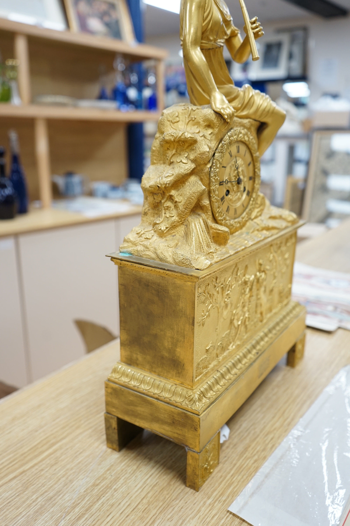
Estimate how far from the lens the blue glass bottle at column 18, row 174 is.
The blue glass bottle at column 18, row 174 sits 1.87 m from the camera.
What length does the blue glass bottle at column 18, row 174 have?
The longest visible dimension of the blue glass bottle at column 18, row 174 is 0.26 m.
